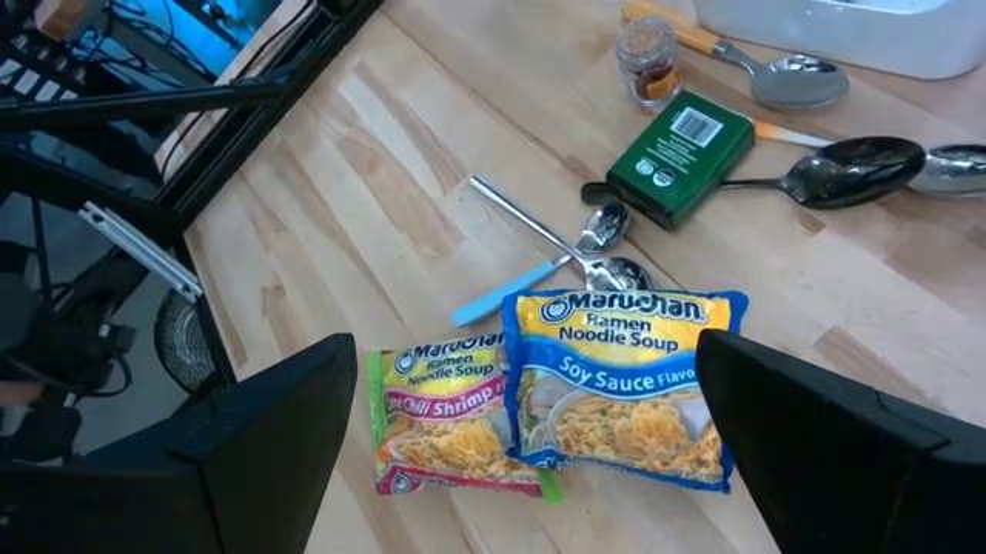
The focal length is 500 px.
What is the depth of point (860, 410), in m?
0.072
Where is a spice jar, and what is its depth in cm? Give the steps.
Pixel: (644, 43)
Opposite edges: (621, 66), (676, 59)
Size in the image = √((676 − 621)² + (66 − 59)²) = 55 px
True size ≈ 3.8 cm
Depth = focal length × true size ÷ size in the image = 500 × 3.8 ÷ 55 = 34.5 cm
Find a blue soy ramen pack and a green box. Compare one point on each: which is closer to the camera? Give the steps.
Blue soy ramen pack: pixel (607, 407), depth ≈ 28.8 cm
Green box: pixel (694, 145), depth ≈ 32.8 cm
Depths: 28.8 < 32.8
Answer: blue soy ramen pack
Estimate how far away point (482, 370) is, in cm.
34.0
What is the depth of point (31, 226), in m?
2.859
